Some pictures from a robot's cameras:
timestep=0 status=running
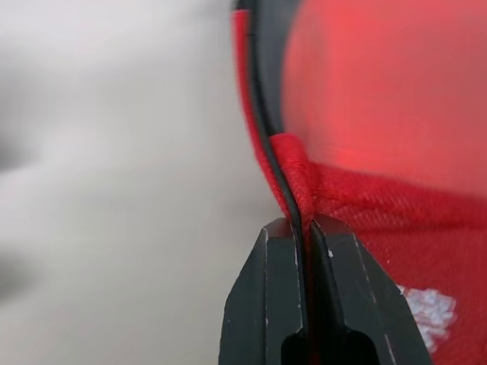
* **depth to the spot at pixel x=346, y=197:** 10.6 cm
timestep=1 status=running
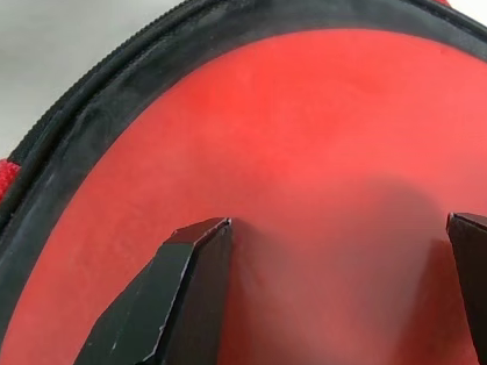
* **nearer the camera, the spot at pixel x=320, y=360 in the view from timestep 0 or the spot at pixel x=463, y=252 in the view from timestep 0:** the spot at pixel x=320, y=360 in the view from timestep 0
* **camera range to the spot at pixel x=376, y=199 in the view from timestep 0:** 10.4 cm
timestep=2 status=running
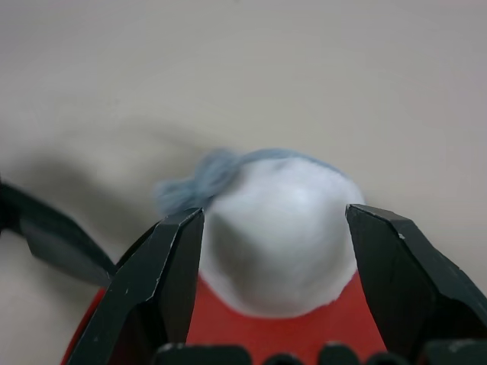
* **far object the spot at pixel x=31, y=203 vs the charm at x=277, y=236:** the spot at pixel x=31, y=203
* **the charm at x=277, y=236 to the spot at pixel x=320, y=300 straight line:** 3.1 cm
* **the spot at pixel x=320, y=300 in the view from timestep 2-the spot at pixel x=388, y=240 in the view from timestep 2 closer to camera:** the spot at pixel x=388, y=240 in the view from timestep 2
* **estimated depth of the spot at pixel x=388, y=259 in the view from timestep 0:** 10.2 cm
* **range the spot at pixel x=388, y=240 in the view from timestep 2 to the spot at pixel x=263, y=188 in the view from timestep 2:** 4.5 cm
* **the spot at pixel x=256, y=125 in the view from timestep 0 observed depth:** 10.3 cm
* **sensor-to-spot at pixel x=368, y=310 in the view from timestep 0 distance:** 6.3 cm
